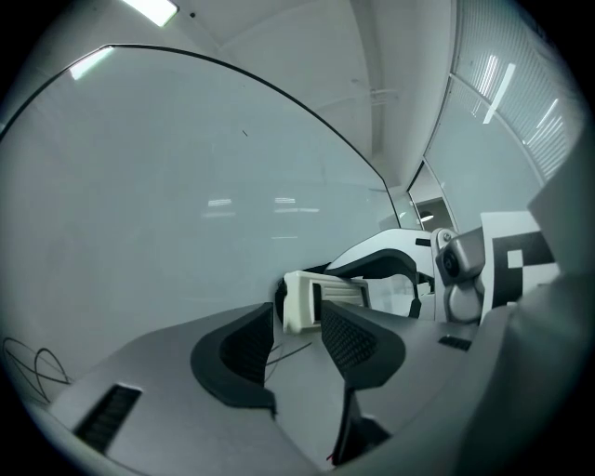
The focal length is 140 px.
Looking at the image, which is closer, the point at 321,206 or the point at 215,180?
the point at 215,180

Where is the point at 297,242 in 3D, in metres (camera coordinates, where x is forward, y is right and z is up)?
(0.163, 0.001, -0.005)

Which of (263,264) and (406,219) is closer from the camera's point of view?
(263,264)

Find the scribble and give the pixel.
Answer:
[33, 367]

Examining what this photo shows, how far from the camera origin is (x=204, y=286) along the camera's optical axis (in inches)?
3.62

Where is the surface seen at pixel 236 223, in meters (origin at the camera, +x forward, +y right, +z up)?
(0.123, -0.056, 0.013)

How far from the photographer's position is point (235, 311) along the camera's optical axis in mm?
79

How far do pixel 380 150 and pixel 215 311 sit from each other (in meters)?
3.672

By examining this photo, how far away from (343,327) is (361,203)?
33.1cm

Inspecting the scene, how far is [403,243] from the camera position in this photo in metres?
0.102

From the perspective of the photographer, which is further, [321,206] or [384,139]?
[384,139]

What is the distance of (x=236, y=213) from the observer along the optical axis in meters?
0.125

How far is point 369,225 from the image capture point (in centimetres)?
32.9

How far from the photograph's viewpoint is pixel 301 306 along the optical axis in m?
0.101

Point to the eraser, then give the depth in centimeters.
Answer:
(317,299), 10.9 centimeters

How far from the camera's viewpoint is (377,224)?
1.255ft

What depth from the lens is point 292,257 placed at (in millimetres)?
152

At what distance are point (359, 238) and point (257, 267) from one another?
0.716 feet

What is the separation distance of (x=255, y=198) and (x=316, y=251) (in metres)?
0.098
